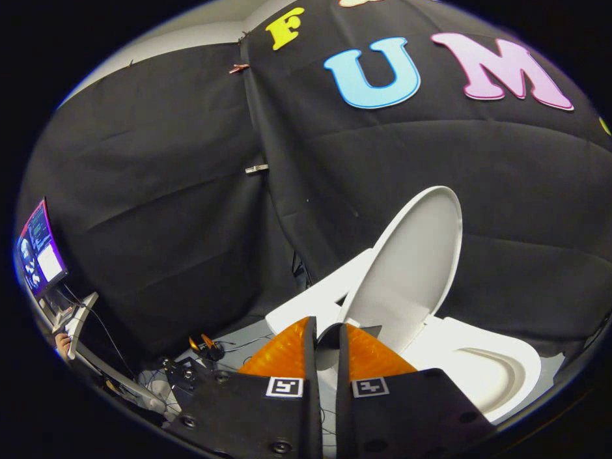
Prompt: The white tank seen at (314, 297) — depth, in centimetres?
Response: Maybe 46.1 cm.

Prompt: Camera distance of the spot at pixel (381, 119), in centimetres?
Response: Depth: 58.9 cm.

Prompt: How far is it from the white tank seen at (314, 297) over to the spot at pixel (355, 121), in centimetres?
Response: Roughly 67.6 cm in a straight line.

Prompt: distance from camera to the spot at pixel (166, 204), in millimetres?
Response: Somewhere near 789 mm.

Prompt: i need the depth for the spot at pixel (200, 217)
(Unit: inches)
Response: Somewhere near 35.6 in.

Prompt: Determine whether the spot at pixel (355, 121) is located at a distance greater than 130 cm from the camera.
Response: No

